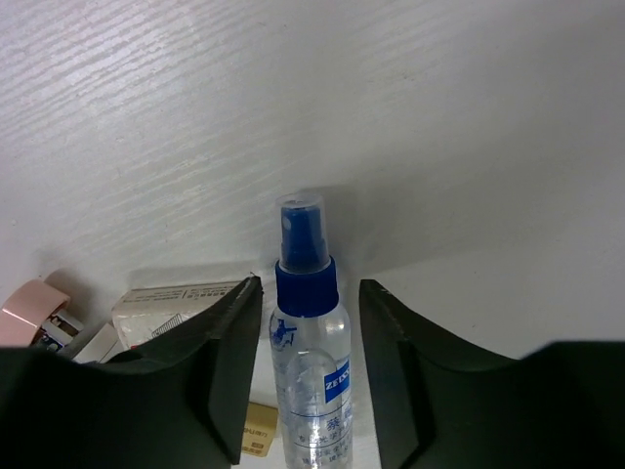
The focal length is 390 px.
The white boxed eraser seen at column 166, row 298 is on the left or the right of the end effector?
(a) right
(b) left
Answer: b
